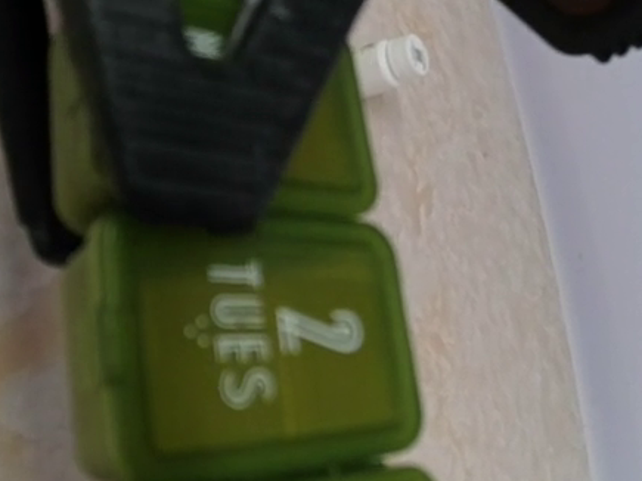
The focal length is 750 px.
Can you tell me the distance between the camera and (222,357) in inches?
2.81

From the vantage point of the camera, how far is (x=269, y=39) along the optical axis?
7.5 cm

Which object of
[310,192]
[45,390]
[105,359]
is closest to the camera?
[105,359]

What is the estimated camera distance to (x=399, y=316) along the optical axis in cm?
9.0

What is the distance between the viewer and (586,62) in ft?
2.230

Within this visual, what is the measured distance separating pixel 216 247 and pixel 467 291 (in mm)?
442

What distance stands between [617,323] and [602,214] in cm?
9.8

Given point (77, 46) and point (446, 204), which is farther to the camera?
point (446, 204)

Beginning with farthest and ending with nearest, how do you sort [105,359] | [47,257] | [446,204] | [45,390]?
[446,204] > [45,390] > [47,257] > [105,359]

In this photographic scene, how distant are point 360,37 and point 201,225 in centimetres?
43.2

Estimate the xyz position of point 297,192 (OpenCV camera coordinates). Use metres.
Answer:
(-0.003, -0.005, 0.085)

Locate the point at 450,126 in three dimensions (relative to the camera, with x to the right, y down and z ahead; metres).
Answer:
(0.097, -0.085, 0.555)

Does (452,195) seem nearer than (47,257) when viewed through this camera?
No

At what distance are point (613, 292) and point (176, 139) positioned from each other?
2.086 ft

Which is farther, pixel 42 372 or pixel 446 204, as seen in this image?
pixel 446 204

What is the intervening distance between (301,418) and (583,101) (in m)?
0.668

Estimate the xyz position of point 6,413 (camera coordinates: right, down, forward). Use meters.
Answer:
(-0.103, 0.058, 0.232)

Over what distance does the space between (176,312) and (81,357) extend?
1.0 centimetres

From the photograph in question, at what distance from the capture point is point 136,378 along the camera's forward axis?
65mm

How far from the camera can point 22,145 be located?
0.108 metres

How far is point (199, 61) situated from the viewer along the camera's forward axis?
71mm

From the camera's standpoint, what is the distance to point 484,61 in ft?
2.128

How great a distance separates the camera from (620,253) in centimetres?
64.3
